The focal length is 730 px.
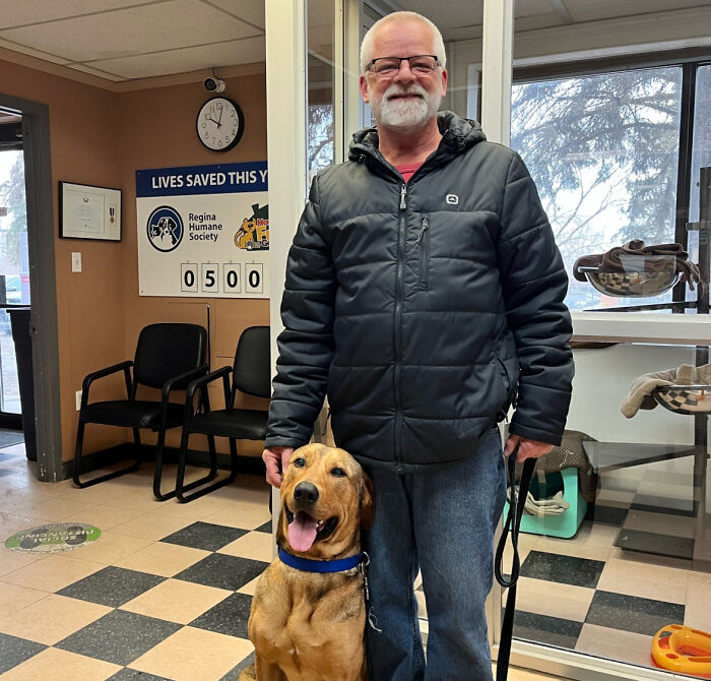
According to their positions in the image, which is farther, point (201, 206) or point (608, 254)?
point (201, 206)

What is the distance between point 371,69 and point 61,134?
3.22 metres

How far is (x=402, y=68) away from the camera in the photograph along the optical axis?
155cm

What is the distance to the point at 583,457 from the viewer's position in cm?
231

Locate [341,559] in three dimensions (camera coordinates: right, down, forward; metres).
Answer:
(-0.03, 0.48, 1.61)

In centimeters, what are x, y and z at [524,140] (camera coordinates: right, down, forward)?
(50, -59, 216)

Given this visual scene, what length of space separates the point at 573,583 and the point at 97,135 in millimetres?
3728

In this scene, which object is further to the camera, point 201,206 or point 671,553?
point 201,206

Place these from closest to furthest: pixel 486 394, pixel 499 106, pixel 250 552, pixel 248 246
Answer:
pixel 486 394, pixel 499 106, pixel 250 552, pixel 248 246

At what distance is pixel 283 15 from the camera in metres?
2.28

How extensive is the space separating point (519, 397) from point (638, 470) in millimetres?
924

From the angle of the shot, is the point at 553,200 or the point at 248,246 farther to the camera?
the point at 248,246

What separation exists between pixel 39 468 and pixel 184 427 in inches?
41.7

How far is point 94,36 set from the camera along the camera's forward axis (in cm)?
361

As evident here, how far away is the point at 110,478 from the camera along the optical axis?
14.3 feet

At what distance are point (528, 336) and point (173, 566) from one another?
2.13 m

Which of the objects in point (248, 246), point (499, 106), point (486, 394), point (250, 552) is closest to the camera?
point (486, 394)

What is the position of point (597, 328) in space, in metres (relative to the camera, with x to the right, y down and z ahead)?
(0.70, -0.03, 2.13)

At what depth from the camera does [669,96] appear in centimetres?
202

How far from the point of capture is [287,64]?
229 cm

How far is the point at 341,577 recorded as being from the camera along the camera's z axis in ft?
5.28

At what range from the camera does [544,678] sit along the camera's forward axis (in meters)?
2.20

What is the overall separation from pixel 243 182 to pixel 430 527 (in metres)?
3.08
